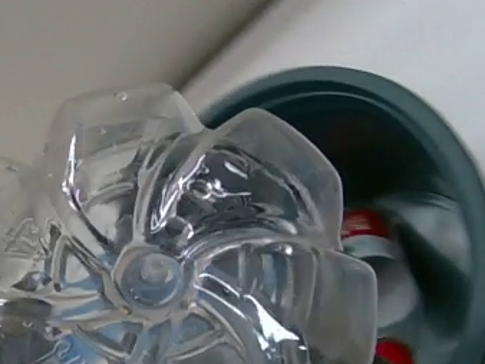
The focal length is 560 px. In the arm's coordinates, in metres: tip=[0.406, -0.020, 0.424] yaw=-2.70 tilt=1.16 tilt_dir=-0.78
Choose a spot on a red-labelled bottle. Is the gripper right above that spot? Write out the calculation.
Red-labelled bottle: at (373, 231)
Going straight down, the gripper lands at: (480, 311)
Offset right in the picture ≈ -0.052 m
Offset up in the picture ≈ 0.060 m
Picture right, in the arm's axes = (cos(yaw), sin(yaw)) = (cos(-2.70), sin(-2.70)) = (-0.904, -0.427)
Picture up, in the arm's axes = (-sin(yaw), cos(yaw)) = (0.427, -0.904)
Move = offset right × picture right + offset up × picture up = -0.052 × (-0.904, -0.427) + 0.060 × (0.427, -0.904) = (0.073, -0.032) m
Target = tip + move = (0.406, -0.020) + (0.073, -0.032) = (0.479, -0.052) m
Length of the move = √(0.073² + (-0.032)²) = 0.080 m
Lined up (within 0.02 m)? 0.080 ≥ 0.02, so no
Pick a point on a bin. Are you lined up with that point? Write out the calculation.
Bin: at (478, 239)
Going straight down, the gripper lands at: (480, 311)
Offset right in the picture ≈ 0.047 m
Offset up in the picture ≈ 0.029 m
Picture right, in the arm's axes = (cos(yaw), sin(yaw)) = (cos(-2.70), sin(-2.70)) = (-0.904, -0.427)
Picture up, in the arm's axes = (-sin(yaw), cos(yaw)) = (0.427, -0.904)
Move = offset right × picture right + offset up × picture up = 0.047 × (-0.904, -0.427) + 0.029 × (0.427, -0.904) = (-0.030, -0.046) m
Target = tip + move = (0.406, -0.020) + (-0.030, -0.046) = (0.376, -0.066) m
Length of the move = √((-0.030)² + (-0.046)²) = 0.055 m
Lined up (within 0.02 m)? 0.055 ≥ 0.02, so no
